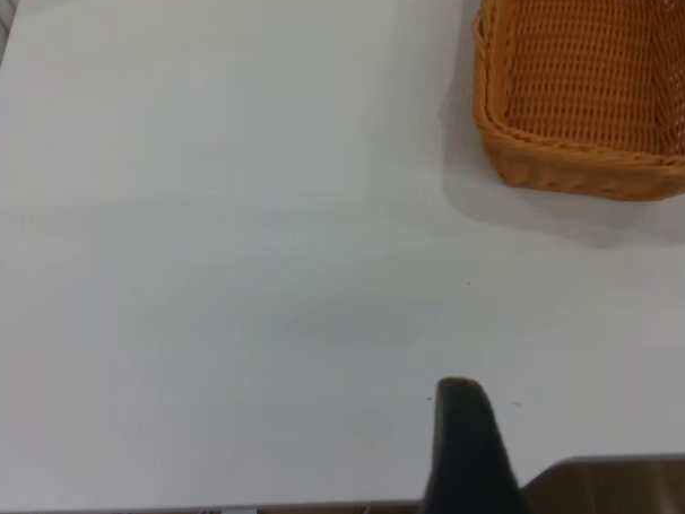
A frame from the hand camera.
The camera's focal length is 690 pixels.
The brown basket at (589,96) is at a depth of 59cm.
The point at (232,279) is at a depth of 53cm.
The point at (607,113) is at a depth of 58cm.
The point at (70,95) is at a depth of 61cm.
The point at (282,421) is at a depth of 48cm.
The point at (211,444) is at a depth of 47cm.
